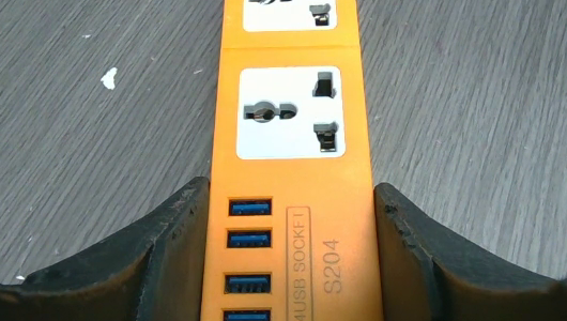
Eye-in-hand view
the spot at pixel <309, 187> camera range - 13.6 centimetres
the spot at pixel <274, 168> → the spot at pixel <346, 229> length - 2.8 centimetres
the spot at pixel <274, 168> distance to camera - 14.0 centimetres
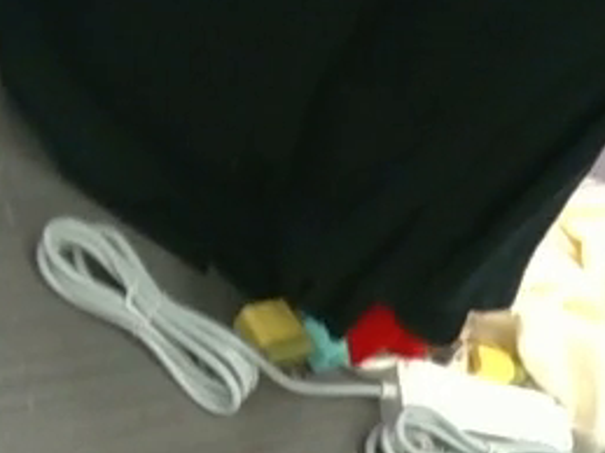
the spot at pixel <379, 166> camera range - 54.7 centimetres
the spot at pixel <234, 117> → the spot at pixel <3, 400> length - 21.8 centimetres
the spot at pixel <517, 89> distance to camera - 47.0 centimetres
